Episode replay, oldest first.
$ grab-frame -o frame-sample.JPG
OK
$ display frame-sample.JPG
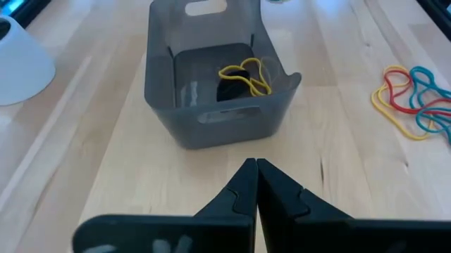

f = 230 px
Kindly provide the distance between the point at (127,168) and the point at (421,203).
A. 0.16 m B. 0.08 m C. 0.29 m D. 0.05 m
C.
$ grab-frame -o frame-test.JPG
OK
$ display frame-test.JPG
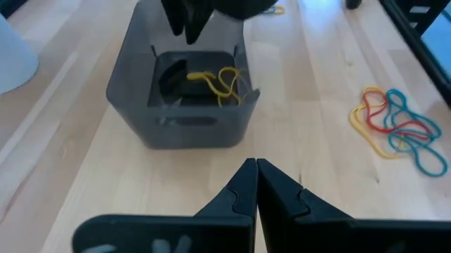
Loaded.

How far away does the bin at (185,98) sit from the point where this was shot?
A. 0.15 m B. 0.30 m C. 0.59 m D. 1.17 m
B.
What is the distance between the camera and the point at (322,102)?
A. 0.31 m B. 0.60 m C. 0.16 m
A.
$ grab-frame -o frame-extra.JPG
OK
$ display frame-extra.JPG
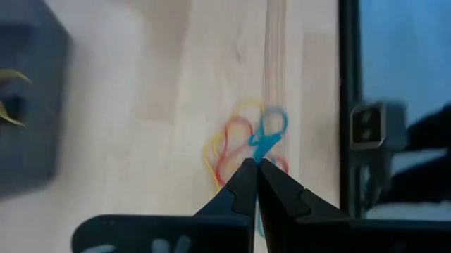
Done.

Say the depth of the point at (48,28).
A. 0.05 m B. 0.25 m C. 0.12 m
B.
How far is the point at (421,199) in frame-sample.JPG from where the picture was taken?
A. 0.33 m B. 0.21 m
B.
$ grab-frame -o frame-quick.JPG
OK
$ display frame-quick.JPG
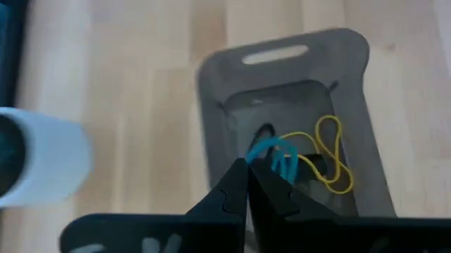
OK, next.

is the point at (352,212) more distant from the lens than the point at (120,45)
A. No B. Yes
A.
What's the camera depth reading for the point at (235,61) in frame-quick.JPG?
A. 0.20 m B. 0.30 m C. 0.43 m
A.
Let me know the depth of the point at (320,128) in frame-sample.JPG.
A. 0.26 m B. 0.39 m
A.
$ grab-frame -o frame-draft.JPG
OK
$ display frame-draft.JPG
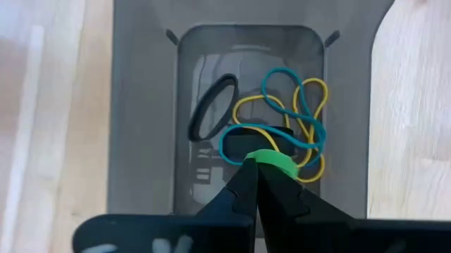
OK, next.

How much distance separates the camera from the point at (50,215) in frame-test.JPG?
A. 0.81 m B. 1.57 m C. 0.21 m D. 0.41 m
C.
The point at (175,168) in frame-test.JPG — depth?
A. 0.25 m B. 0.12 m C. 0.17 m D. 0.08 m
A.
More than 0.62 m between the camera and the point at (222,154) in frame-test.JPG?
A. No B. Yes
A.
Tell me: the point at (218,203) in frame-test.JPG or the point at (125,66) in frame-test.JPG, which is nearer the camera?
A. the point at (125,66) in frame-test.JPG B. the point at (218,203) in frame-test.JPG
B.
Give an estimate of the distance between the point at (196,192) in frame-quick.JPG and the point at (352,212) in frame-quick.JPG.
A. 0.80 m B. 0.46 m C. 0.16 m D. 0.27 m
C.
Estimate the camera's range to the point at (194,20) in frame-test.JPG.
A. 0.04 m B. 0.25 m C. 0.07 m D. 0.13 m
B.
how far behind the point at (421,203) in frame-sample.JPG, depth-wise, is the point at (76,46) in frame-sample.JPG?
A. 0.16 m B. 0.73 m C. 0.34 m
A.
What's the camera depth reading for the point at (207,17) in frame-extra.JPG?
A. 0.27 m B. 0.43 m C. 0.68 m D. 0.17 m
A.
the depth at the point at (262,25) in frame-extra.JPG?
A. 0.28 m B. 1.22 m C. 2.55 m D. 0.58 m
A.
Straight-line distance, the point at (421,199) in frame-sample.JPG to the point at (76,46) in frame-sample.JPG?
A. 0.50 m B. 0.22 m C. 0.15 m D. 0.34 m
A.
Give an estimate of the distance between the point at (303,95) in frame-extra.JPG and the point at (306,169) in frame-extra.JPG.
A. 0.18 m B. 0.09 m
B.
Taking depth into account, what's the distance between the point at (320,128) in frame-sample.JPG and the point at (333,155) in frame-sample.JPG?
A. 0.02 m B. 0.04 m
B.
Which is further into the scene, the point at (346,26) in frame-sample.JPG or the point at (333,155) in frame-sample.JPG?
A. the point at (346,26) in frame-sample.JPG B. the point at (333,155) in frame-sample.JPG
A.
